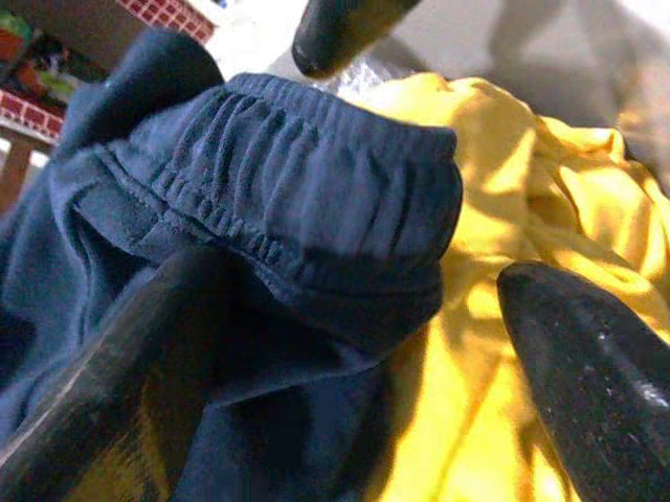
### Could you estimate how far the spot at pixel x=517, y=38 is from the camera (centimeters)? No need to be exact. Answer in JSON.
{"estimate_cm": 19}

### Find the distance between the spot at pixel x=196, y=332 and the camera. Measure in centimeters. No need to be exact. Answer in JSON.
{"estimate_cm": 8}

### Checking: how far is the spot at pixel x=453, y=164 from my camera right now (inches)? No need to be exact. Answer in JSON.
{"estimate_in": 4}

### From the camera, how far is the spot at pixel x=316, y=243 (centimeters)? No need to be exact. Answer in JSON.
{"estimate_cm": 9}

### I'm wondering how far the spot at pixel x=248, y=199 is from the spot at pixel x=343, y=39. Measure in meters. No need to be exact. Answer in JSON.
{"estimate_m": 0.04}

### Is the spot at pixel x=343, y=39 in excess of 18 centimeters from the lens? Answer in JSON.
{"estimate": false}

